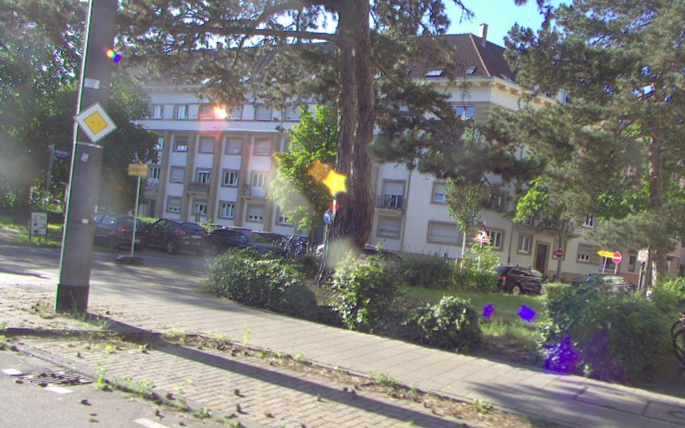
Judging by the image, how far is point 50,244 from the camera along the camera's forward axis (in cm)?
2446

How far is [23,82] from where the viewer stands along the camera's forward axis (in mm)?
33447

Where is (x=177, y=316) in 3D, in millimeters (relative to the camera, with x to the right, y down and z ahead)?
(-2588, 1574, 9310)

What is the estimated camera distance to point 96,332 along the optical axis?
7.67 meters

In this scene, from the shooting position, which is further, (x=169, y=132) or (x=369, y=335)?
(x=169, y=132)

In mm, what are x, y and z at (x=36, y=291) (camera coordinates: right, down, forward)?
(-5186, 1311, 10367)

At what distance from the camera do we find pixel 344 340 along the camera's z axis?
334 inches

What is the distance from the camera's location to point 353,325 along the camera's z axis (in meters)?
9.27

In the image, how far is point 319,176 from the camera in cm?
3519

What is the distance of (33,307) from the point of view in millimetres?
8926

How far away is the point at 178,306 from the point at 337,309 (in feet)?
9.35

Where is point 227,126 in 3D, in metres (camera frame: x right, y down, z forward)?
(-11.15, -8.15, 59.01)

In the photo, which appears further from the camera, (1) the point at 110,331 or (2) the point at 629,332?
(1) the point at 110,331

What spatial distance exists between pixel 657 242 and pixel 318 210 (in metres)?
21.7

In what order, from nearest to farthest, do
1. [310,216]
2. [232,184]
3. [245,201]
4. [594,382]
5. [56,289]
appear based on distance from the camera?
[594,382] → [56,289] → [310,216] → [245,201] → [232,184]

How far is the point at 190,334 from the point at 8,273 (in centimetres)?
755

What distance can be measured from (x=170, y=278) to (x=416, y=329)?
8912mm

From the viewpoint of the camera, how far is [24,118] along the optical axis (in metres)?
32.7

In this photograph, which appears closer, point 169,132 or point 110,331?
point 110,331

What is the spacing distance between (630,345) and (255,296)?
651cm

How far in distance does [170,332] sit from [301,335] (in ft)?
5.95

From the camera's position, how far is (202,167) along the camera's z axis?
6108 cm

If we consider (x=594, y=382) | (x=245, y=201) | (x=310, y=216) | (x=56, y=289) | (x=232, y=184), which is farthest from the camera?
(x=232, y=184)
